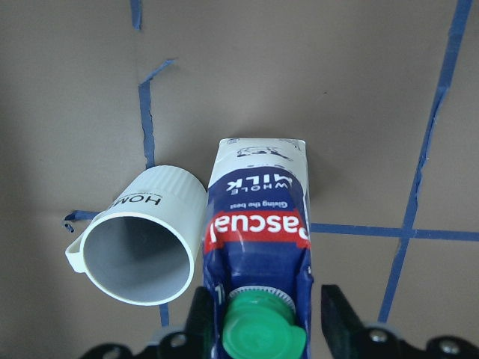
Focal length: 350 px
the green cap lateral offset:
Left by 0.4 centimetres.
